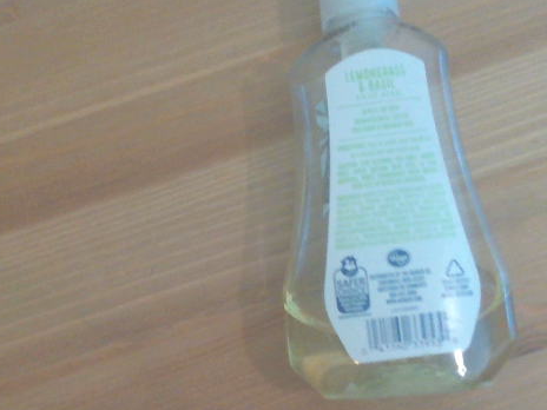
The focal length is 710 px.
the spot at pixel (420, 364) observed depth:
9 in
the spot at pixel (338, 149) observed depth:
9 in
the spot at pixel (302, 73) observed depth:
10 in
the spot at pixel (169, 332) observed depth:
10 in
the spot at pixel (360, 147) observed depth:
9 in
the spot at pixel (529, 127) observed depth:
11 in
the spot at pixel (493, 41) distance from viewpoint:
11 in
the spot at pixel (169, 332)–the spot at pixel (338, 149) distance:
4 in
